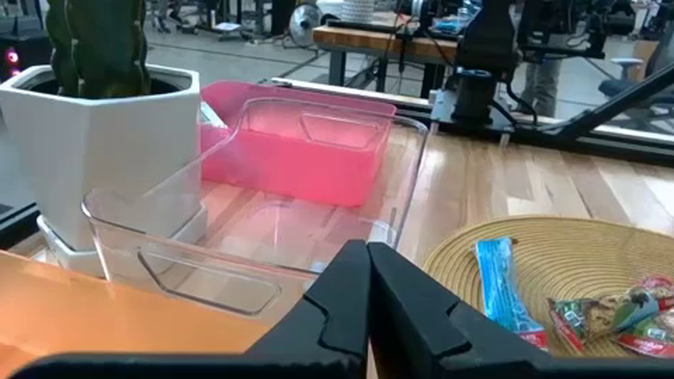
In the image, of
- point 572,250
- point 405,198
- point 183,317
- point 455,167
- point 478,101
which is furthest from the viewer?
point 478,101

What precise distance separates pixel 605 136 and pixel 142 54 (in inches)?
26.66

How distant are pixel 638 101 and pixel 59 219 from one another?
741mm

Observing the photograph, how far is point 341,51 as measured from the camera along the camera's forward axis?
153.0cm

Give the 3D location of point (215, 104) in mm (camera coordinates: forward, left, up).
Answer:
(527, 141, 99)

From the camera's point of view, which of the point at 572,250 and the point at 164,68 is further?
the point at 572,250

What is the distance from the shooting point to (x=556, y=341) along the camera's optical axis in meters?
0.32

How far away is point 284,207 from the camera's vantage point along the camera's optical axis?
0.47m

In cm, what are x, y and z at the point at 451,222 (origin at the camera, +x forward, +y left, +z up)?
(47.0, -11.8, -3.4)

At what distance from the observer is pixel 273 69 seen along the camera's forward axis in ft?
11.43

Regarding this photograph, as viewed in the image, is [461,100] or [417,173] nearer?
[417,173]

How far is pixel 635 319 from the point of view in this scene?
32.8 cm

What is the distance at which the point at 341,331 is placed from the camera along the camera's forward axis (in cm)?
6.3

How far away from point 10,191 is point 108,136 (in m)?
2.28

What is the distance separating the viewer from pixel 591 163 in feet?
2.14

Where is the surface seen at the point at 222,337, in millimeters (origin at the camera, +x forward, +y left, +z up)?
(246, 62, -80)

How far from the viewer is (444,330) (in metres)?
0.06

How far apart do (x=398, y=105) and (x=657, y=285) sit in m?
0.51

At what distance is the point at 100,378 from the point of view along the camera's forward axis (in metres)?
0.03

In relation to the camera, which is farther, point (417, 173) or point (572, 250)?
point (417, 173)

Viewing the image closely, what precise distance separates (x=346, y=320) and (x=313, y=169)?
410 mm

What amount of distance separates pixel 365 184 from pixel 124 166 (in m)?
0.24

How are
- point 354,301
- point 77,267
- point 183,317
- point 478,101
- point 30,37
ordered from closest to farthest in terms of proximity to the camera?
point 354,301 → point 183,317 → point 77,267 → point 478,101 → point 30,37
